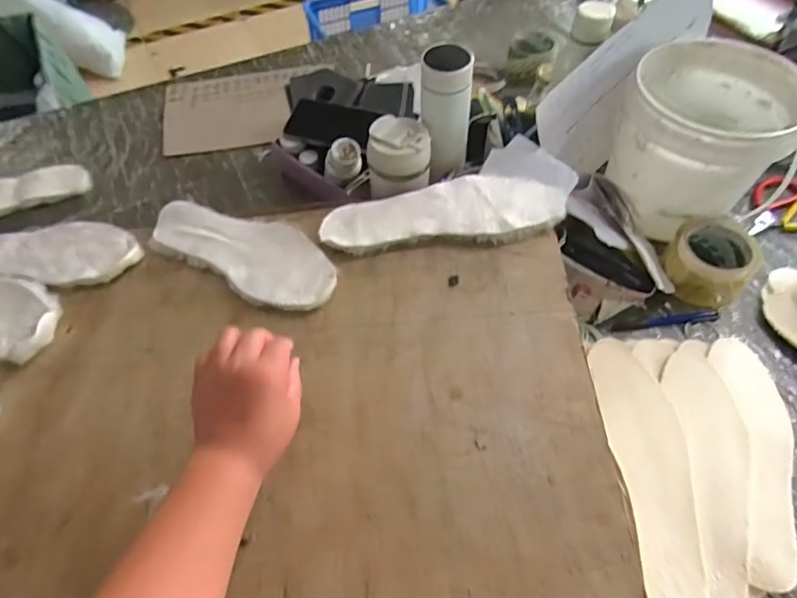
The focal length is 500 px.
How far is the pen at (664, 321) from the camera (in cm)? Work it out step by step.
Edges: (610, 327), (719, 315)
Physical span across the view ≈ 14.6 cm
Span in pixels = √((719 - 610)² + (327 - 315)²) = 110 px
Depth = focal length · physical span / span in pixels = 500 · 14.6 / 110 = 66.4 cm
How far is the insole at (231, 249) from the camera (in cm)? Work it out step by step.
Edges: (150, 238), (337, 279)
Physical span across the view ≈ 23.5 cm
Span in pixels = √((337 - 150)² + (279 - 238)²) = 191 px
Depth = focal length · physical span / span in pixels = 500 · 23.5 / 191 = 61.5 cm
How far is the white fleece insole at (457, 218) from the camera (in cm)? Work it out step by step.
Edges: (321, 221), (565, 204)
Physical span across the view ≈ 29.5 cm
Span in pixels = √((565 - 321)² + (221 - 204)²) = 245 px
Depth = focal length · physical span / span in pixels = 500 · 29.5 / 245 = 60.2 cm
